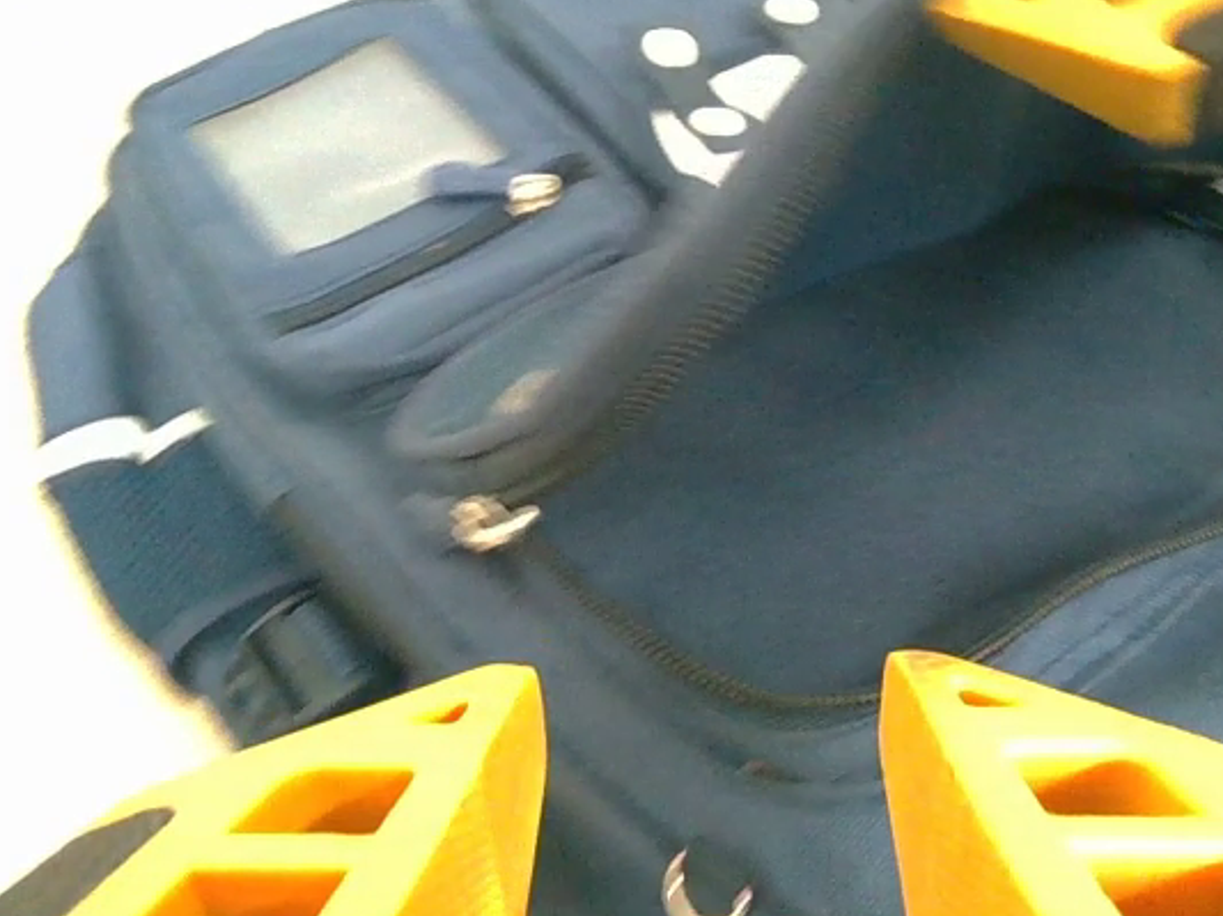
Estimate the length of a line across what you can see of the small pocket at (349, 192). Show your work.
True span ≈ 12.5 cm
Endpoints: (203, 276), (536, 86)
Span in pixels = √((536 - 203)² + (276 - 86)²) = 383 px
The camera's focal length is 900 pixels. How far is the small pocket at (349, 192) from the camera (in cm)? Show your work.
Depth = focal length × true span / span in pixels = 900 × 12.5 / 383 = 29.4 cm
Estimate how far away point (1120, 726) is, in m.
0.072
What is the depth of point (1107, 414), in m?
0.223
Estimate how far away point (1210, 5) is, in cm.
10.2
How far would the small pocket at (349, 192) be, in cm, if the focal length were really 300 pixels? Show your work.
Depth = focal length × true span / span in pixels = 300 × 12.5 / 383 = 9.8 cm
